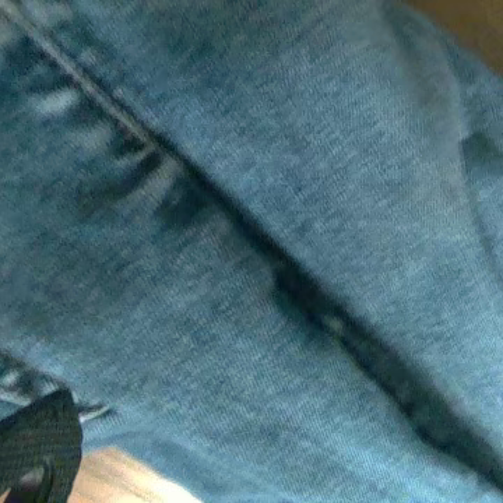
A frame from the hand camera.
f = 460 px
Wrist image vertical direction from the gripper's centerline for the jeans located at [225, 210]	up
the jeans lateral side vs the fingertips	left
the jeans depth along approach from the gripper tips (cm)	8
